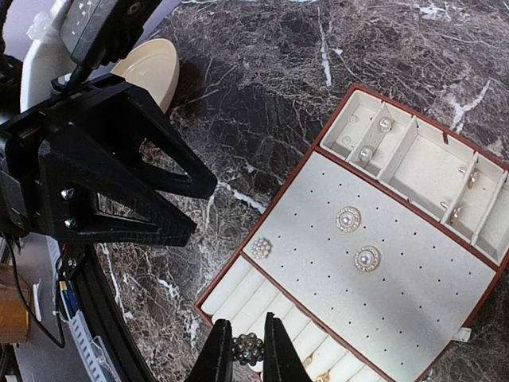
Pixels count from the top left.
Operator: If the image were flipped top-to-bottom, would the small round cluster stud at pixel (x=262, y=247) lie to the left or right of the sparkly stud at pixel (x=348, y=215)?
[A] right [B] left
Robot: [B] left
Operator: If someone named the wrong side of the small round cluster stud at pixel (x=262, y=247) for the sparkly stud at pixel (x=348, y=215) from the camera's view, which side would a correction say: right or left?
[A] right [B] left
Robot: [A] right
